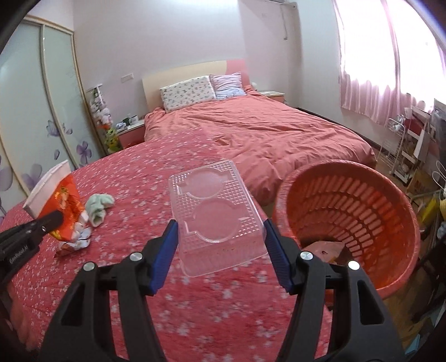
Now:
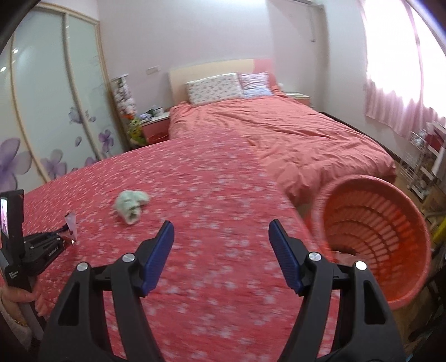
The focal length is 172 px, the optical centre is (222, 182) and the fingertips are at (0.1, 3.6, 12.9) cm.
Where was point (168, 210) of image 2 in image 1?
[130, 210]
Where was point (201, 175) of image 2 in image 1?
[163, 174]
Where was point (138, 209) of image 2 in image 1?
[103, 212]
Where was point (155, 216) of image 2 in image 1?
[119, 216]
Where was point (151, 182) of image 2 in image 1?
[118, 185]
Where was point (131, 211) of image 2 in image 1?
[95, 213]
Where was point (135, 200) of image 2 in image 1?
[100, 203]
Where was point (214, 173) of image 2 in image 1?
[175, 171]
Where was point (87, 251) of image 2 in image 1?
[60, 256]
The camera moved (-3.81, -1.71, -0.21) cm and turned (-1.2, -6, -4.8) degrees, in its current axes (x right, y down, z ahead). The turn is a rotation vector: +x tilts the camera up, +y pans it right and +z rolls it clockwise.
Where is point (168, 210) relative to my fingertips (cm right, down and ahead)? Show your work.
Same point in image 1: (130, 210)
Lens distortion: too large to triangulate
Estimated depth ≈ 26.7 cm
Right of the camera ≈ -8.8 cm
Down from the camera ≈ 4.6 cm
From the fingertips = (right, down, depth) - fingertips = (-8.8, 4.6, 26.7) - (0.1, 3.6, 12.9) = (-8.9, 1.0, 13.8) cm
Would closing now pinch that exact spot? no
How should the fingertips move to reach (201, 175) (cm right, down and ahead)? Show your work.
Same point in image 1: (163, 174)
Lens distortion: too large to triangulate
Estimated depth ≈ 33.2 cm
Right of the camera ≈ -4.0 cm
Down from the camera ≈ -1.2 cm
From the fingertips = (right, down, depth) - fingertips = (-4.0, -1.2, 33.2) - (0.1, 3.6, 12.9) = (-4.1, -4.8, 20.3) cm
Would closing now pinch that exact spot? no
